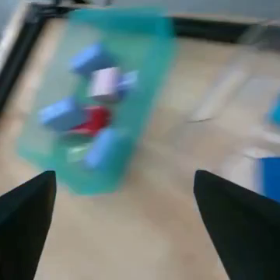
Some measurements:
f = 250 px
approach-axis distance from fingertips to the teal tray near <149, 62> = 228 mm
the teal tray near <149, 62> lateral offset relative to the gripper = Right 43 mm
